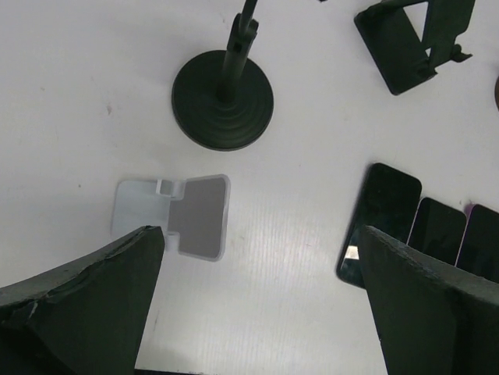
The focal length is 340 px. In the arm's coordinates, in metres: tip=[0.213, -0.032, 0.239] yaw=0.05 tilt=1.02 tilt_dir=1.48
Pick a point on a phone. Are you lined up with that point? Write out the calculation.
Phone: at (385, 210)
Where the gripper would land, going straight down: (216, 234)
Gap right in the picture: about 0.201 m
Gap up in the picture: about 0.029 m
Picture right, in the arm's axes = (cos(yaw), sin(yaw)) = (cos(0.05), sin(0.05)) = (0.999, 0.050)
Picture up, in the arm's axes = (-sin(yaw), cos(yaw)) = (-0.050, 0.999)
Move = gap right * picture right + gap up * picture up = 0.201 * (0.999, 0.050) + 0.029 * (-0.050, 0.999) = (0.199, 0.039) m
Goal = tip + move = (0.213, -0.032) + (0.199, 0.039) = (0.412, 0.007) m
Length of the move = sqrt(0.199^2 + 0.039^2) = 0.203 m
Lined up (within 0.02 m)? 0.203 >= 0.02, so no
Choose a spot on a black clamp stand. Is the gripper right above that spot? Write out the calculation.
Black clamp stand: at (222, 99)
Where the gripper would land, going straight down: (216, 234)
Gap right in the picture: about 0.001 m
Gap up in the picture: about 0.144 m
Picture right, in the arm's axes = (cos(yaw), sin(yaw)) = (cos(0.05), sin(0.05)) = (0.999, 0.050)
Picture up, in the arm's axes = (-sin(yaw), cos(yaw)) = (-0.050, 0.999)
Move = gap right * picture right + gap up * picture up = 0.001 * (0.999, 0.050) + 0.144 * (-0.050, 0.999) = (-0.006, 0.144) m
Goal = tip + move = (0.213, -0.032) + (-0.006, 0.144) = (0.207, 0.112) m
Length of the move = sqrt((-0.006)^2 + 0.144^2) = 0.144 m
Lined up (within 0.02 m)? 0.144 >= 0.02, so no
